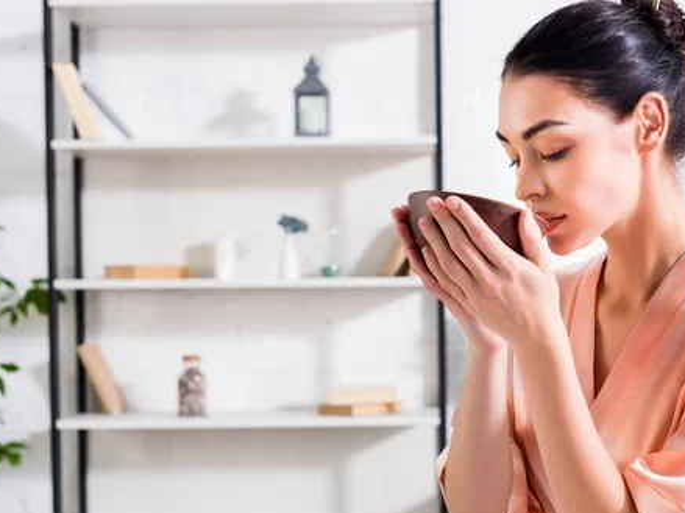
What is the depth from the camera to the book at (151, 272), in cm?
315.4
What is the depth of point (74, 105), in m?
3.086
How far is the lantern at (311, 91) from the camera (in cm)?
319.9
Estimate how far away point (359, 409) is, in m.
3.141
